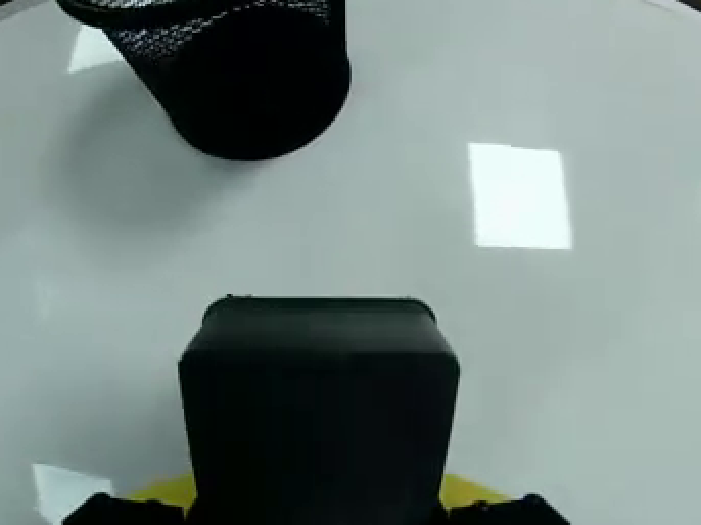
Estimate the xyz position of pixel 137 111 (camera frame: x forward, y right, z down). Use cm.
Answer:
(17.5, -9.6, -7.3)

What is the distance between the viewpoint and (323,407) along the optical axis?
0.238 ft

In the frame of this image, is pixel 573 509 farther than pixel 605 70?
No

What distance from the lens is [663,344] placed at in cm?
16.3

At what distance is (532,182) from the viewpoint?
0.173 metres

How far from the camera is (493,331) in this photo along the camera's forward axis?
0.530 feet

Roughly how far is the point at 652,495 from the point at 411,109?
21.6cm

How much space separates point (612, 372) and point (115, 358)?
21.4 centimetres

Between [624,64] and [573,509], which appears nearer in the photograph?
[573,509]

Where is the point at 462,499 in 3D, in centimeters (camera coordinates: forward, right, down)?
(8.9, 2.8, 5.5)

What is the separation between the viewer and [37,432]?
14.9 centimetres

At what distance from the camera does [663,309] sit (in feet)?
0.542

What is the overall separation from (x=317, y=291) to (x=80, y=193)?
0.390ft

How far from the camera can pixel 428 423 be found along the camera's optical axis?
0.076m

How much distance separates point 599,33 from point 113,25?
0.240 metres

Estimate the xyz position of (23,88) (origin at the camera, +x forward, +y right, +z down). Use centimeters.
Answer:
(17.8, -18.0, -10.7)

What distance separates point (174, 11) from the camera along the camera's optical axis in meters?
0.077

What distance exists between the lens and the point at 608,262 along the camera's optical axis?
0.551 feet

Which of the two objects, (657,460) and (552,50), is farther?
(552,50)

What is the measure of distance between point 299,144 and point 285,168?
12mm

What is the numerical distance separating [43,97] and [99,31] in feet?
0.155
